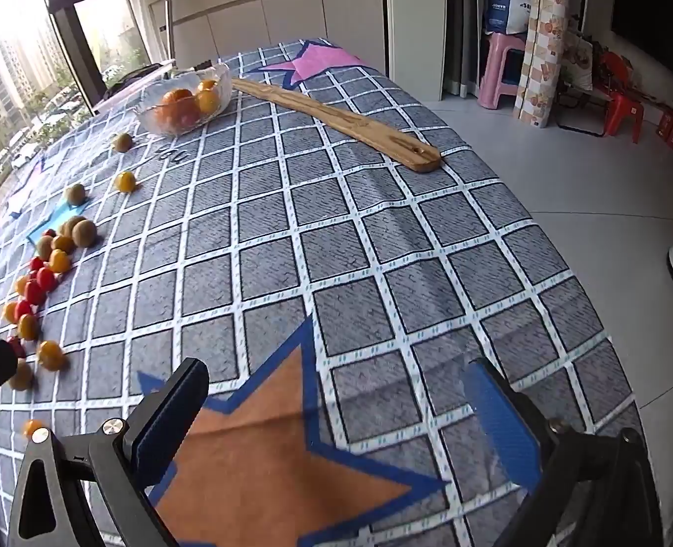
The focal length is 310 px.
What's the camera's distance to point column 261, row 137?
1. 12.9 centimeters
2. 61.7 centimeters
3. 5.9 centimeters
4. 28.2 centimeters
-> 4
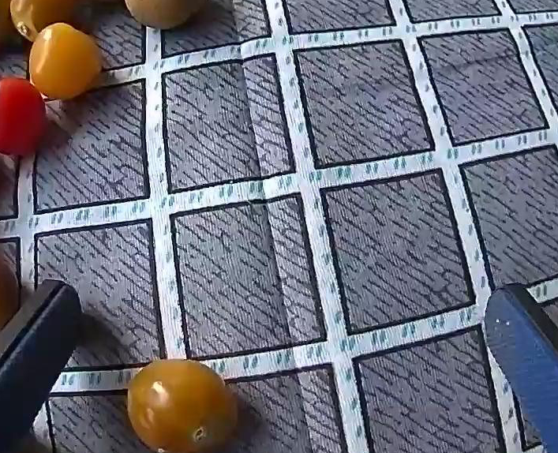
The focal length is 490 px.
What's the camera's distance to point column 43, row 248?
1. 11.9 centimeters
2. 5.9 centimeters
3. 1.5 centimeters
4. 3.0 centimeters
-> 1
